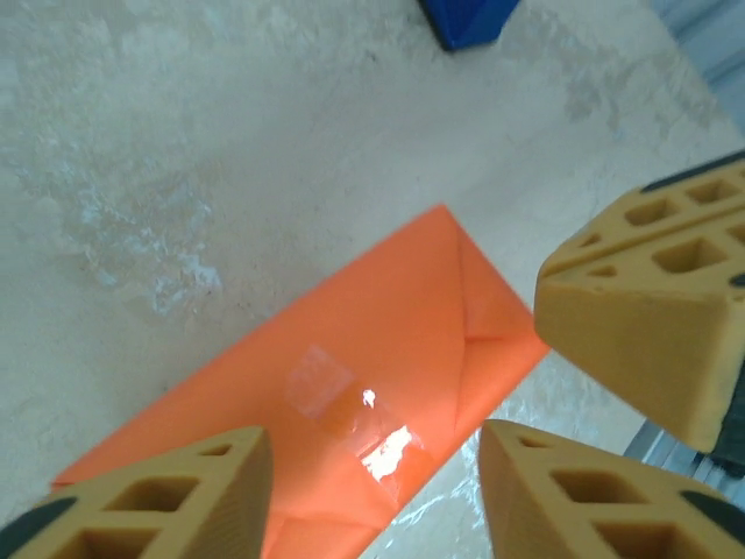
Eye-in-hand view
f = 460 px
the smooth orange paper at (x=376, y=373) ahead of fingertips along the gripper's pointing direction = 4.3 cm
